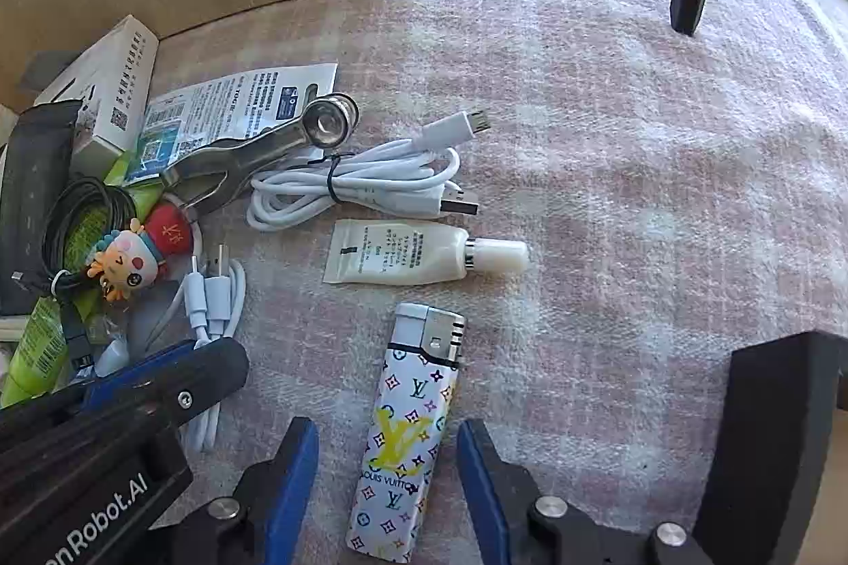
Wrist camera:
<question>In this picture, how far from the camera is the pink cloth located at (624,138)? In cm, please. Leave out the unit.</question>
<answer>12.7</answer>
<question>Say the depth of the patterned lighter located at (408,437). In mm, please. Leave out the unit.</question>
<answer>121</answer>
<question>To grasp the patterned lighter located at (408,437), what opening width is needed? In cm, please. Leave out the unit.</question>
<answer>2.1</answer>
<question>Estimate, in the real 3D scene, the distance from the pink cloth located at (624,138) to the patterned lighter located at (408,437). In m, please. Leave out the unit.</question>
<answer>0.131</answer>
